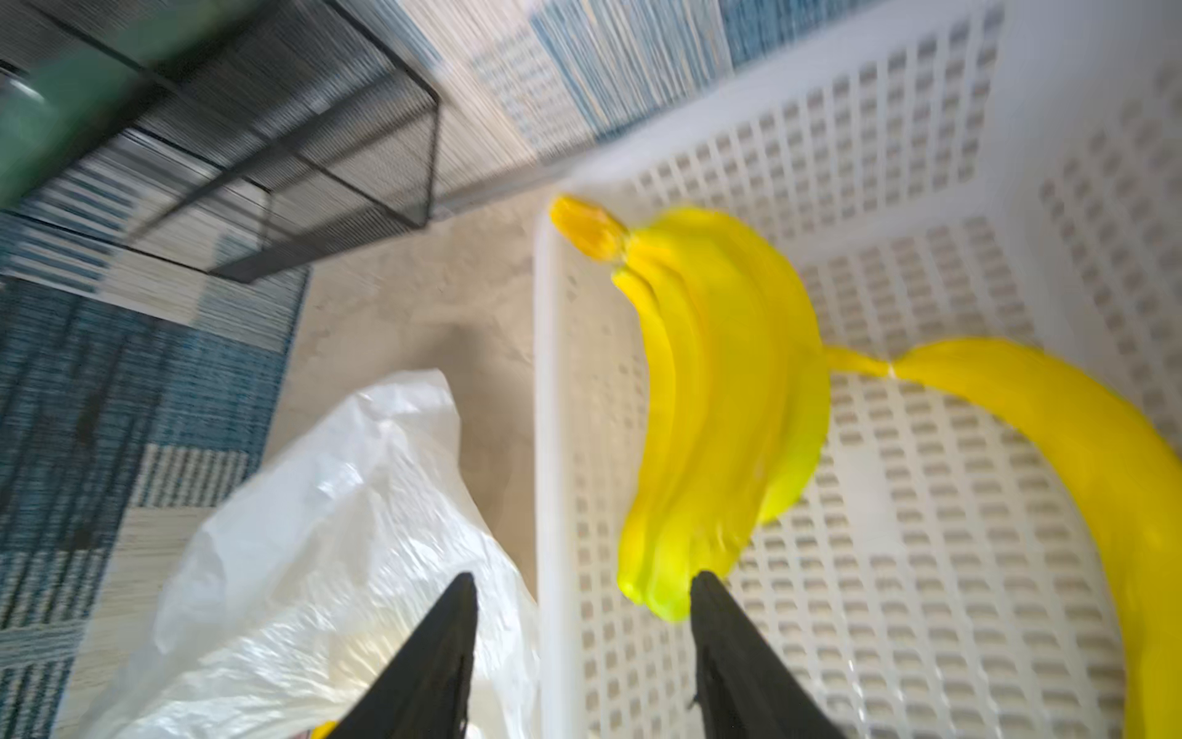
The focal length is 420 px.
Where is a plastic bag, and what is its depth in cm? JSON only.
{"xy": [317, 565], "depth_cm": 23.7}
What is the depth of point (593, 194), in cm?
23.1
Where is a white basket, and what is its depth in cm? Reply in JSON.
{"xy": [950, 152], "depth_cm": 21.1}
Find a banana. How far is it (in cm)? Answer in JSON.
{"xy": [716, 294], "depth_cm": 19.0}
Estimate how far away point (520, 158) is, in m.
0.45
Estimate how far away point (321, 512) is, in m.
0.26
